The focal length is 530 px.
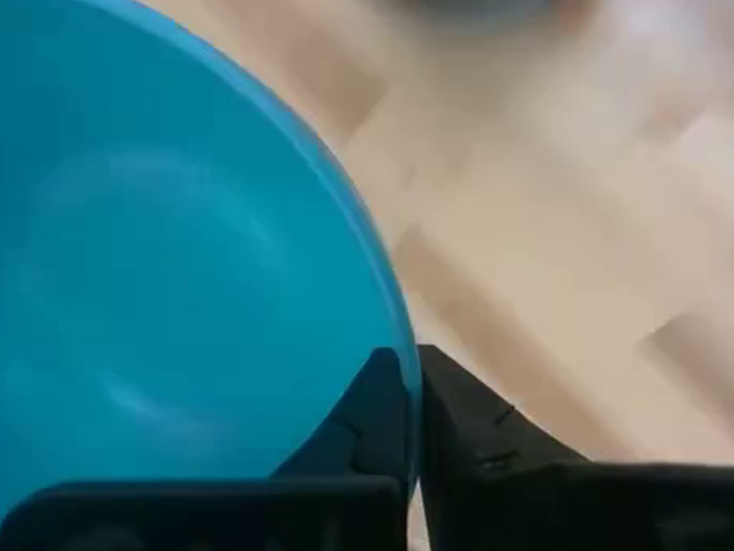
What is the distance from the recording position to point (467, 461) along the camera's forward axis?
64 millimetres

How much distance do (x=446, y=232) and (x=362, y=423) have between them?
0.951 feet

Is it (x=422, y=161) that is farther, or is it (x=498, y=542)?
(x=422, y=161)

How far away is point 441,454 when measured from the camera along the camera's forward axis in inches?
2.95

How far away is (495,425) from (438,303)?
0.962ft

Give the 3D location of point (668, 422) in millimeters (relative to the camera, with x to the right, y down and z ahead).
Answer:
(185, 90, 329)

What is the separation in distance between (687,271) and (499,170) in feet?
0.403

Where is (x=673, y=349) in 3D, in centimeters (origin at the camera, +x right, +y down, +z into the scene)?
(18.3, 4.4, 32.1)

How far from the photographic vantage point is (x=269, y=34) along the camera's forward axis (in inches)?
14.50

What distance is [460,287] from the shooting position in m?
0.356

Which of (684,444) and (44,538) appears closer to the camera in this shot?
(44,538)

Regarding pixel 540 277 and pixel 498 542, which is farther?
pixel 540 277

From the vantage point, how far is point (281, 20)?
0.364 meters

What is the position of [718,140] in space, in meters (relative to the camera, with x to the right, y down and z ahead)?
(0.193, -0.074, 0.295)

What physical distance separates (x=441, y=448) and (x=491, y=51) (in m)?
0.304

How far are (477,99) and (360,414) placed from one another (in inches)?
11.66

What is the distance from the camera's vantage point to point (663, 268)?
31.4 cm

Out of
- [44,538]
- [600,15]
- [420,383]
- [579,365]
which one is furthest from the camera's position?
[579,365]

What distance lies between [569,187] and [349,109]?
15.2cm

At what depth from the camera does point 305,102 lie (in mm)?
369

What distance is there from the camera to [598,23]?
30.3 cm

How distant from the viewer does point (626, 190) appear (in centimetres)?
31.3

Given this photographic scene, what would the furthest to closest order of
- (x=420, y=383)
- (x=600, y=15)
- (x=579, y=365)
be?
(x=579, y=365)
(x=600, y=15)
(x=420, y=383)
